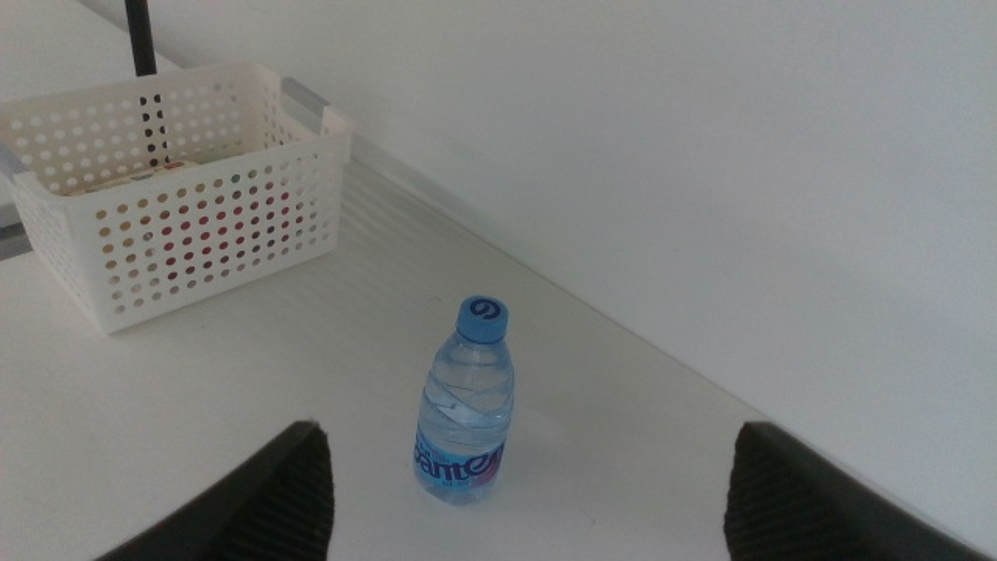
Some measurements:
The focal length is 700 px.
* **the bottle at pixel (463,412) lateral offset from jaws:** left by 3cm
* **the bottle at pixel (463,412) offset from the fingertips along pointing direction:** 29cm
